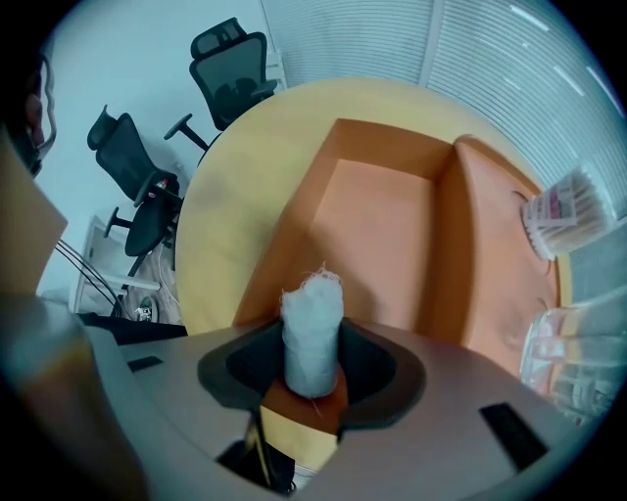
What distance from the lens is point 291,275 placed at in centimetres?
13.1

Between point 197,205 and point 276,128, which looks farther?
point 276,128

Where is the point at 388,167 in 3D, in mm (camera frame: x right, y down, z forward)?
(90, -98, 156)

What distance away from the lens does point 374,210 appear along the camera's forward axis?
0.463 feet

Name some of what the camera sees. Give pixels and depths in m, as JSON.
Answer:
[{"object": "white gauze roll", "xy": [312, 329], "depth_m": 0.080}]

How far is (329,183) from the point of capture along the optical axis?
0.160 metres

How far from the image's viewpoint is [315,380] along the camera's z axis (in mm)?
73

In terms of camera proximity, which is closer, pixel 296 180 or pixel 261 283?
pixel 261 283

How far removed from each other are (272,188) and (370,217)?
0.119 m

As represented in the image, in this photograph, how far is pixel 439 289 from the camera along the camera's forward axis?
0.093 metres

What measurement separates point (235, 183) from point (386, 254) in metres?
0.208

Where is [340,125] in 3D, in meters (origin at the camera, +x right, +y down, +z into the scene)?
(0.028, -0.131, 0.130)

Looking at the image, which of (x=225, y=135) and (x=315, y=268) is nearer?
(x=315, y=268)

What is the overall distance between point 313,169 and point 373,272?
0.331ft

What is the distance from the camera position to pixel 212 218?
0.168 metres

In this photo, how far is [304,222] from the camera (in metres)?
0.128

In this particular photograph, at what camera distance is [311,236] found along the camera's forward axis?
0.464 feet

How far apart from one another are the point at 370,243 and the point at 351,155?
0.113 meters
